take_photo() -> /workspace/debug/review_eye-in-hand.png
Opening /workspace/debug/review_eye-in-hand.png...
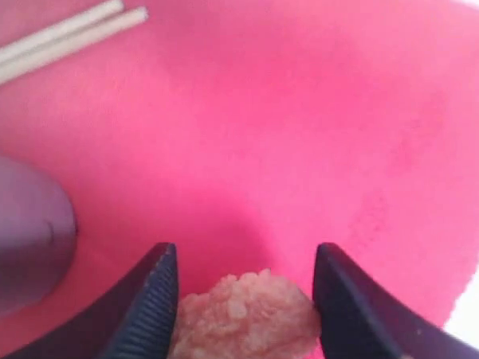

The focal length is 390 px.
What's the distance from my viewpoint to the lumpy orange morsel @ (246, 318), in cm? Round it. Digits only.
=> 11
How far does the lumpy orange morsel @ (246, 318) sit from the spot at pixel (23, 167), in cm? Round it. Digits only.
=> 9
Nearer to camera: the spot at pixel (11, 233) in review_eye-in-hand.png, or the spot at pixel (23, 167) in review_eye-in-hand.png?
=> spot at pixel (11, 233) in review_eye-in-hand.png
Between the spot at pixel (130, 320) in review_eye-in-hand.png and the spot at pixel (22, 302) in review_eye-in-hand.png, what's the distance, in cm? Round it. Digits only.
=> 8
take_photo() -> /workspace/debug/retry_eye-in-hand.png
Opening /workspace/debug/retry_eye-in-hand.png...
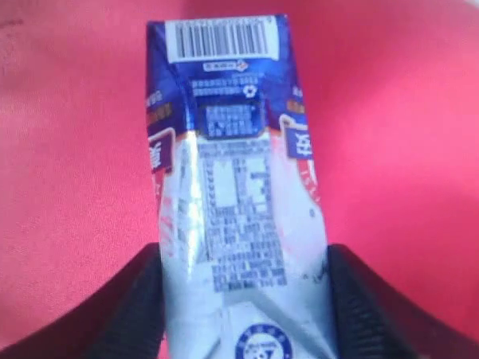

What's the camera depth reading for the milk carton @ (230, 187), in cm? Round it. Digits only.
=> 10
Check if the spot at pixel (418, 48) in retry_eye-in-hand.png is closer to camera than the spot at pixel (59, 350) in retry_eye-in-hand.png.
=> no
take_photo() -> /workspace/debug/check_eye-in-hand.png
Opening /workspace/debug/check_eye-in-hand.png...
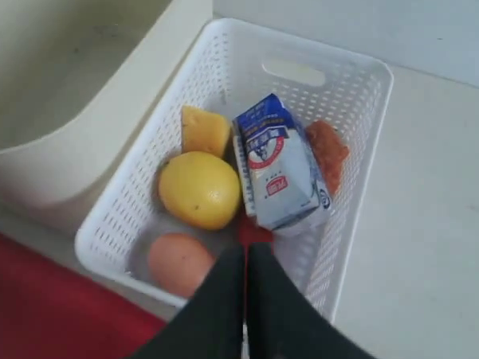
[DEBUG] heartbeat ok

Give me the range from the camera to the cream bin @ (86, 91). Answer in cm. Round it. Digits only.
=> 38
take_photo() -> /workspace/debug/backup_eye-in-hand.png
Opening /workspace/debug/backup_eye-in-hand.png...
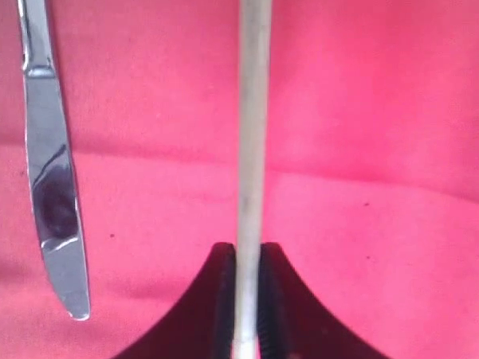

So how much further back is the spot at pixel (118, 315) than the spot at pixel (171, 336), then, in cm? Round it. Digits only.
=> 9
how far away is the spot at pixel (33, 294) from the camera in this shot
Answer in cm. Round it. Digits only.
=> 16
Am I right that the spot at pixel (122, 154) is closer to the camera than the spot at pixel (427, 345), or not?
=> yes
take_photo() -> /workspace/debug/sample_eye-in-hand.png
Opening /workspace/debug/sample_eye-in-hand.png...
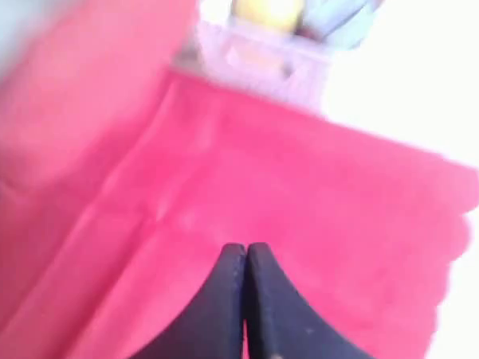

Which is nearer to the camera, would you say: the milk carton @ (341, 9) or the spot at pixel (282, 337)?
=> spot at pixel (282, 337)
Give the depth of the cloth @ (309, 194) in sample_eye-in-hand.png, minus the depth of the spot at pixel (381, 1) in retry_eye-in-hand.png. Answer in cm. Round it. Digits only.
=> 14
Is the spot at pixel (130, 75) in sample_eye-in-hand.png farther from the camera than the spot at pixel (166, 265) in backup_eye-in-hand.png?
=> yes
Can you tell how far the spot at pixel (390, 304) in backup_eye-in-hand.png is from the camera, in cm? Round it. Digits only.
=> 18
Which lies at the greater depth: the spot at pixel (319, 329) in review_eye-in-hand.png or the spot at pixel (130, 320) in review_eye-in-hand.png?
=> spot at pixel (319, 329) in review_eye-in-hand.png
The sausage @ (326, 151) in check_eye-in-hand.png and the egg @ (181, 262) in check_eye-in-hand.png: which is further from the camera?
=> sausage
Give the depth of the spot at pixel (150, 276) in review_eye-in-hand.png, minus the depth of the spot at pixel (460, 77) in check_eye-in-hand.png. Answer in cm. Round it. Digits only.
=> -30
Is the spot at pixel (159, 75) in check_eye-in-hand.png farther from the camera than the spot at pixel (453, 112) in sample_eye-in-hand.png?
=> no
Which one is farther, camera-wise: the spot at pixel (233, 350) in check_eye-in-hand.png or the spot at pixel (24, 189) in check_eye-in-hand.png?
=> spot at pixel (24, 189) in check_eye-in-hand.png
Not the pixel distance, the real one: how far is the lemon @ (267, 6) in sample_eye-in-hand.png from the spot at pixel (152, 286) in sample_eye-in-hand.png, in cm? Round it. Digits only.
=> 25
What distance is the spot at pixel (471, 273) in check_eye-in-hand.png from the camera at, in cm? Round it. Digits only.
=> 31
